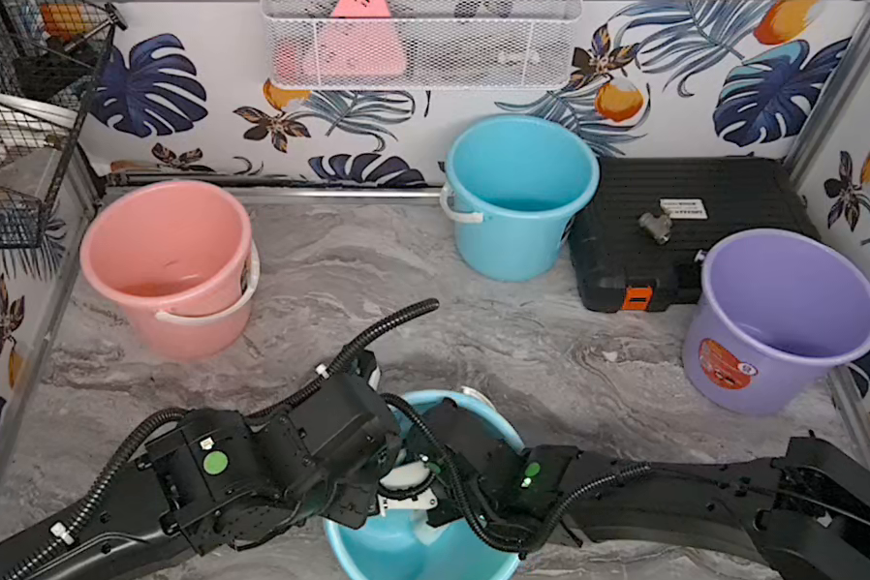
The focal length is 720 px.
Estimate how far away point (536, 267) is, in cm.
111.0
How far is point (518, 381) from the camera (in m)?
1.018
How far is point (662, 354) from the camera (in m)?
1.048
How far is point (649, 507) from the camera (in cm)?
54.3
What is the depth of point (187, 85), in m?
1.108
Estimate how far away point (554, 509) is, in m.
0.588
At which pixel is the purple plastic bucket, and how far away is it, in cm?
(775, 311), 88.2 cm
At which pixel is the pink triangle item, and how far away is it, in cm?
(360, 31), 93.9 cm
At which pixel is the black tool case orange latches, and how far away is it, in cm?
(638, 240), 108.2 cm
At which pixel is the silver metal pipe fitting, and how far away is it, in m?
(660, 227), 1.077 m
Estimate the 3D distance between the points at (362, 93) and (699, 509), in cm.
79.7
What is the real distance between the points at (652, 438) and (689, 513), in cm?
47.0
